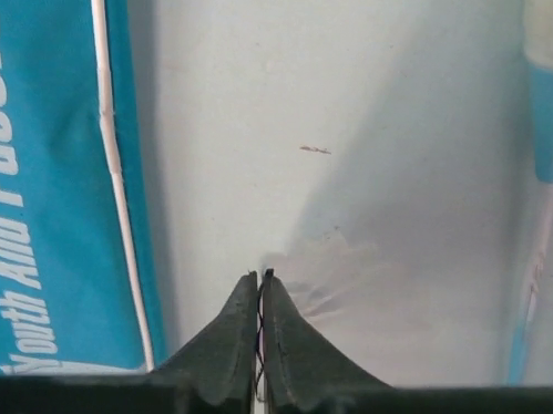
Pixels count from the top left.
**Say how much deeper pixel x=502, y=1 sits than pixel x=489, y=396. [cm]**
10.7 cm

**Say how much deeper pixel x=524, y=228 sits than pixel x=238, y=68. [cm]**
5.5 cm

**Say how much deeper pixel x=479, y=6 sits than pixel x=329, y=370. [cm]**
6.3 cm

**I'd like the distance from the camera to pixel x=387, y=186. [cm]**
17.7 cm

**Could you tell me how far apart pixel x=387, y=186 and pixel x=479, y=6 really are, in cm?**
6.4 cm

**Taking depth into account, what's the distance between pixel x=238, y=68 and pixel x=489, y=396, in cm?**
12.6 cm

